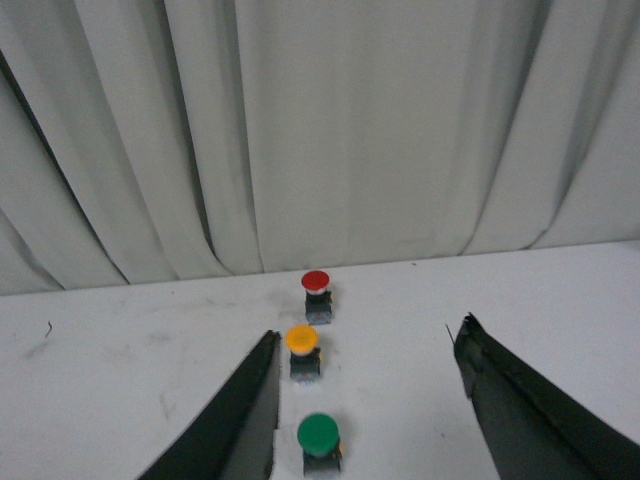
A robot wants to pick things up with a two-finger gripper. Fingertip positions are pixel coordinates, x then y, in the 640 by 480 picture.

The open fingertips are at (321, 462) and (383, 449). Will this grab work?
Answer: No

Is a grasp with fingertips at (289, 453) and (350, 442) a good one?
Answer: Yes

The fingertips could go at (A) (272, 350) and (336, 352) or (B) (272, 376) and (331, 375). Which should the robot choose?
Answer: A

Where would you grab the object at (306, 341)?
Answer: [[279, 356], [327, 349]]

